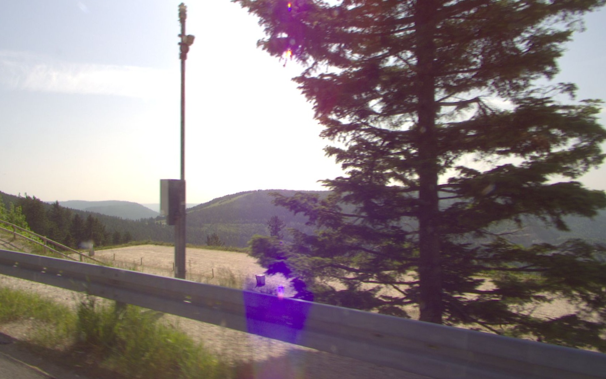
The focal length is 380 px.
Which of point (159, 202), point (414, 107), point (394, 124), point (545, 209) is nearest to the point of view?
point (545, 209)

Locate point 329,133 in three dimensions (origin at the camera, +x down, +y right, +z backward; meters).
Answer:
(-1.18, 0.58, -8.49)

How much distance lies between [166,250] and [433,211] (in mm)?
68491

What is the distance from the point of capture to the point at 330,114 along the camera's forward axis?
6.40 meters

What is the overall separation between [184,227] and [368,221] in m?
3.28

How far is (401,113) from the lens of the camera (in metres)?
7.42

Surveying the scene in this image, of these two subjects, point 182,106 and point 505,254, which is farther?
point 505,254

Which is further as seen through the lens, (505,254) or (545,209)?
(505,254)

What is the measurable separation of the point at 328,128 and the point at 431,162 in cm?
442

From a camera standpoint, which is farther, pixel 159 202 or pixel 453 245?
pixel 453 245

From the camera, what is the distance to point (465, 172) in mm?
8597

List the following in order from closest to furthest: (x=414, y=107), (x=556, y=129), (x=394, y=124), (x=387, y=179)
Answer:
1. (x=556, y=129)
2. (x=414, y=107)
3. (x=394, y=124)
4. (x=387, y=179)

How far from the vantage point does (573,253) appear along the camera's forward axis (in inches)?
247

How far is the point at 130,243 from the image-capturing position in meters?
77.0

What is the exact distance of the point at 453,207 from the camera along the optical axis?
768 cm

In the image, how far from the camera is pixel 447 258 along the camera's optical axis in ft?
25.1

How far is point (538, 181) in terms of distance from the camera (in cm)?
484

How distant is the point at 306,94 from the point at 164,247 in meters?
72.1

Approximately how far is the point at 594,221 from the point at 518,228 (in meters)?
4.10

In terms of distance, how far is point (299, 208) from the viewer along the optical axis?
7864 mm

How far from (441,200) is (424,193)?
33 cm

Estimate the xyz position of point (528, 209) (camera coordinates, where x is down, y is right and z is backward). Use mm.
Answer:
(239, 2803, -4962)

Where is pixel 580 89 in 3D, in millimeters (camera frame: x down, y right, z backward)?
(-1483, 4255, -6155)
